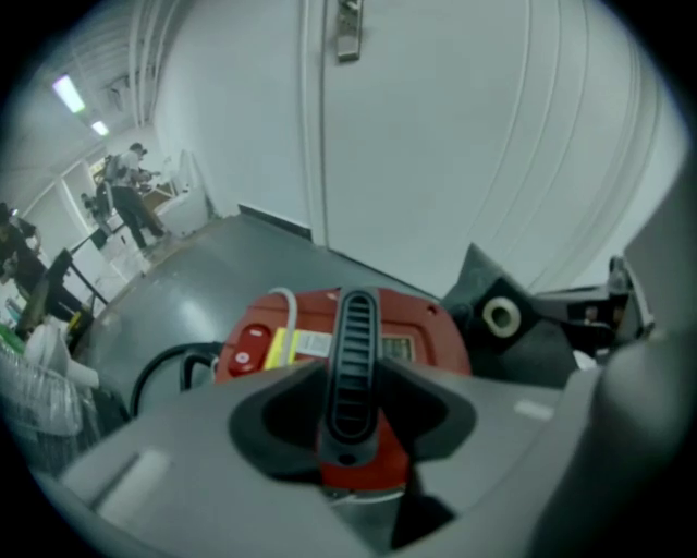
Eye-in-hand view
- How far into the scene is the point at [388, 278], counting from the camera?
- About 75.9 cm.
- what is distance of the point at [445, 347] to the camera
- 13.2 cm.
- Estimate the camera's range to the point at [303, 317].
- About 15.0 cm.
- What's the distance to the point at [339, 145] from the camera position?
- It's roughly 48.7 cm from the lens.
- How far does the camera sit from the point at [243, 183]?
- Looks like 96.0 cm.
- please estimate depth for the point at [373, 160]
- 47.0 cm or so.
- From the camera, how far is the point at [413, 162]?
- Close to 41.3 cm.
